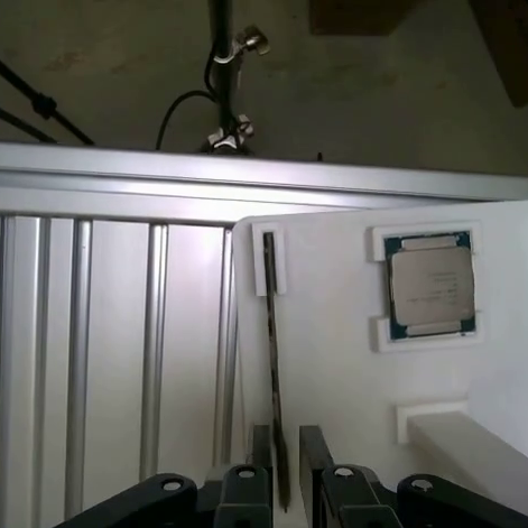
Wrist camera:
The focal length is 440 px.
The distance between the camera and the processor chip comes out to 9 inches.
